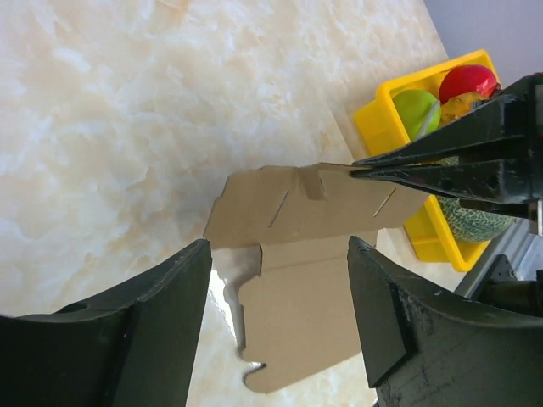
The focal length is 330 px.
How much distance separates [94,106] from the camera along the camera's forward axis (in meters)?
0.25

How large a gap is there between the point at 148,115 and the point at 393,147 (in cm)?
27.5

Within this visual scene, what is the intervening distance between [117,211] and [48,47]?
0.435 feet

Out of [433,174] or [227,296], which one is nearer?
[433,174]

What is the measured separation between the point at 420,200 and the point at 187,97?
239 millimetres

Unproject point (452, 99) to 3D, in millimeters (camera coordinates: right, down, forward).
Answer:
(248, -146, 461)

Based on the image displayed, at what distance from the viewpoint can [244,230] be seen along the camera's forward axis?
0.25m

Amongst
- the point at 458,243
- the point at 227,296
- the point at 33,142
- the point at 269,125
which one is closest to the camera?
the point at 33,142

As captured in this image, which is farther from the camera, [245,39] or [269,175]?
[245,39]

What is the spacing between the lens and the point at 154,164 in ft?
0.89

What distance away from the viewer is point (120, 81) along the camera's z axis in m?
0.27

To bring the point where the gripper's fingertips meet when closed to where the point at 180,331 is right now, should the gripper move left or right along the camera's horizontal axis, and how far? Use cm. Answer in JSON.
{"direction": "left", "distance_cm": 3.1}

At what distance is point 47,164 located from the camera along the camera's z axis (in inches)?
8.98

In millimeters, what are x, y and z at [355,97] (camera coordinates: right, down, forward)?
(106, -142, 443)

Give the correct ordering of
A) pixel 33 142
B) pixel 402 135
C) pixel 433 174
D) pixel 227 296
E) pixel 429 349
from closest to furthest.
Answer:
pixel 429 349, pixel 433 174, pixel 33 142, pixel 227 296, pixel 402 135

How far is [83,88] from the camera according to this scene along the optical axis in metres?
0.25

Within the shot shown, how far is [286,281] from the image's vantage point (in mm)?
315

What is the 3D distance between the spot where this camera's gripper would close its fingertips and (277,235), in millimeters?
136

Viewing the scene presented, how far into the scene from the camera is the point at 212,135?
1.010ft

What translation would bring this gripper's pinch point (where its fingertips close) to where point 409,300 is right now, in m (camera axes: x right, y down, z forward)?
(0.031, 0.004, -0.070)

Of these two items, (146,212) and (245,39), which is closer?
(146,212)

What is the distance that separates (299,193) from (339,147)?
18.1 cm

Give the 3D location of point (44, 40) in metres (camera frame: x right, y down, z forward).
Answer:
(-0.172, -0.122, 0.244)

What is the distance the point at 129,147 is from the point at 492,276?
22.14 inches

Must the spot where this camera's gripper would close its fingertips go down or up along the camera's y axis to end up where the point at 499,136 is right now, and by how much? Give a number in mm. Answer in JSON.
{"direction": "up", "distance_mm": 53}

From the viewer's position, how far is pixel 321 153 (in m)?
0.39

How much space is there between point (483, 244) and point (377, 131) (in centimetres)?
20.3
